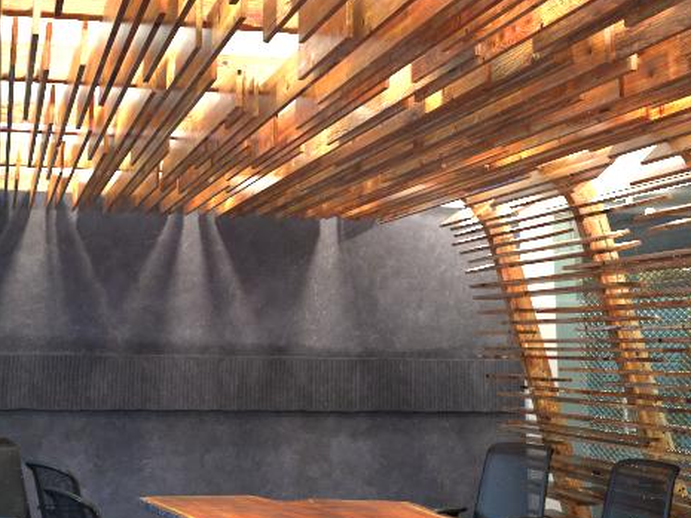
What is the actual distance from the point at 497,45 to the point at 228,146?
2.89 meters

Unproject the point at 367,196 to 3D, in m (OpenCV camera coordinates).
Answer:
(0.17, -0.48, 10.03)

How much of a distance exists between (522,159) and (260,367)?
14.4 ft

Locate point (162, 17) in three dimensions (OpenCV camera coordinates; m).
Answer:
(-0.62, -0.82, 4.36)

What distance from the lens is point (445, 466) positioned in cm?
1193

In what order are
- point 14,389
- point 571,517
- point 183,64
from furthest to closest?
point 14,389 → point 571,517 → point 183,64

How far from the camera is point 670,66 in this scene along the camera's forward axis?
17.9ft

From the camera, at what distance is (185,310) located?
11425 millimetres

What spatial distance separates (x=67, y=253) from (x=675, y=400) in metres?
5.46

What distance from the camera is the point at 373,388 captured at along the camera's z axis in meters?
11.8

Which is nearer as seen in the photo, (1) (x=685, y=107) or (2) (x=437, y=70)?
(2) (x=437, y=70)

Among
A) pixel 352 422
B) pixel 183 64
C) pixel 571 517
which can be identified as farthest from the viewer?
pixel 352 422

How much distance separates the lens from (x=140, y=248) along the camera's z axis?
1135cm

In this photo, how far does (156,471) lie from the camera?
445 inches

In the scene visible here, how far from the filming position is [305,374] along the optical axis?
11642mm

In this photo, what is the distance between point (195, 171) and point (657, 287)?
12.5 feet

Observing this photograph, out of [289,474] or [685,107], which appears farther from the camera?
[289,474]

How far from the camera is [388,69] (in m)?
5.34

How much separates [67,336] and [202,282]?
48.2 inches

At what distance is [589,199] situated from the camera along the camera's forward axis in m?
8.62

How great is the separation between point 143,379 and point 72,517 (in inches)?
221

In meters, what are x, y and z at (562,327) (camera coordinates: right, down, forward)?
(1.93, 0.58, 12.04)

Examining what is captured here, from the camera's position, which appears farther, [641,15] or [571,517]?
[571,517]
